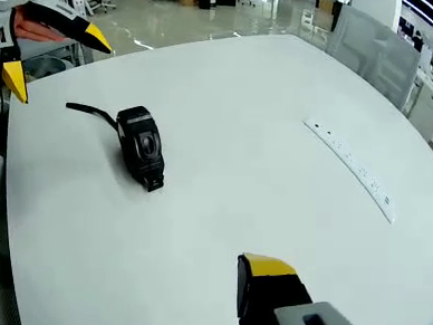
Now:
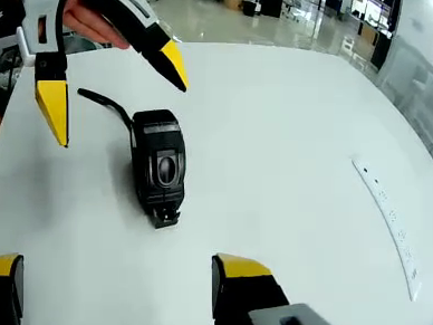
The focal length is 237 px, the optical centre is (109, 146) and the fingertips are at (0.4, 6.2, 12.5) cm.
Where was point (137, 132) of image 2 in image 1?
[123, 125]
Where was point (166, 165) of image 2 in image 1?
[147, 141]
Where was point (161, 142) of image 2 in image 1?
[140, 127]
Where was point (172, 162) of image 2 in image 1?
[150, 139]
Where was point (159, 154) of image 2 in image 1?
[140, 135]
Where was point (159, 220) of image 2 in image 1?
[150, 185]
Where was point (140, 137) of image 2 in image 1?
[125, 128]
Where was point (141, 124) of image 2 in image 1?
[124, 118]
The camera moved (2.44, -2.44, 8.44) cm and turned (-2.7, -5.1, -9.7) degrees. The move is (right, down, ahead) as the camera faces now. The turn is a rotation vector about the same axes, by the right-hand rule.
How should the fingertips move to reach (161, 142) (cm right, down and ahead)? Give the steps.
Same point in image 1: (140, 127)
Lens distortion: small
Corrected for the turn = (140, 127) rotated by (2.7, 5.1, 9.7) degrees = (166, 123)
Disparity in y = 123 - 142 = -19 px
Pixels from centre = 123 - 146 = -23 px
Depth = (focal length * move down - pixels from centre * move ahead) / disparity = (237 * (-2.44) - (-23) * 8.44) / (-19) = (-578.28 - (-194.12)) / (-19) = -384.16 / (-19) = 20.2 cm
Right of the camera = (x - centre x) * depth / focal length = (161 - 109) * 20.2 / 237 = 4.4 cm
Down from the camera = (y - centre y) * depth / focal length = (142 - 146) * 20.2 / 237 = -0.3 cm
Offset = (right, down, depth) - fingertips = (4.4, -0.3, 20.2) - (0.4, 6.2, 12.5) = (4.0, -6.5, 7.7) cm
If I closed now, would that point be between the fingertips? no
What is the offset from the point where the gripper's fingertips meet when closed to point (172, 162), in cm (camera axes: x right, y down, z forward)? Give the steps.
Same point in image 1: (150, 139)
Lens distortion: small
Corrected for the turn = (150, 139) rotated by (2.7, 5.1, 9.7) degrees = (174, 137)
Disparity in y = 137 - 162 = -25 px
Pixels from centre = 137 - 146 = -9 px
Depth = (focal length * move down - pixels from centre * move ahead) / disparity = (237 * (-2.44) - (-9) * 8.44) / (-25) = (-578.28 - (-75.96)) / (-25) = -502.32 / (-25) = 20.1 cm
Right of the camera = (x - centre x) * depth / focal length = (172 - 109) * 20.1 / 237 = 5.3 cm
Down from the camera = (y - centre y) * depth / focal length = (162 - 146) * 20.1 / 237 = 1.4 cm
Offset = (right, down, depth) - fingertips = (5.3, 1.4, 20.1) - (0.4, 6.2, 12.5) = (4.9, -4.8, 7.6) cm
If I closed now, would that point be between the fingertips? no
